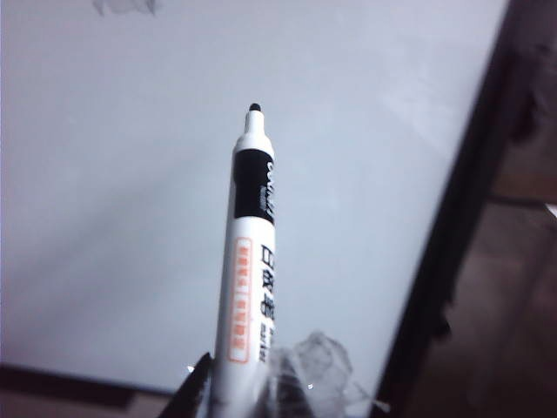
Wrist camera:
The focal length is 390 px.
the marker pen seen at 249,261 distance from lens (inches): 3.9
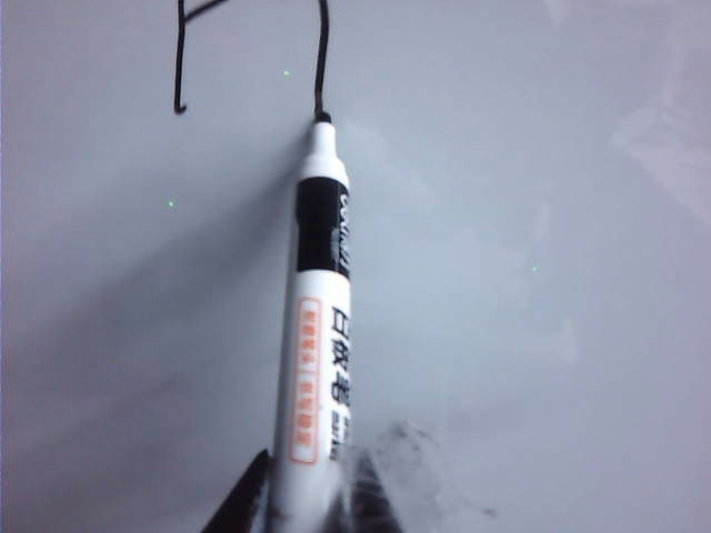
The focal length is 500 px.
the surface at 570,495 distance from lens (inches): 7.8
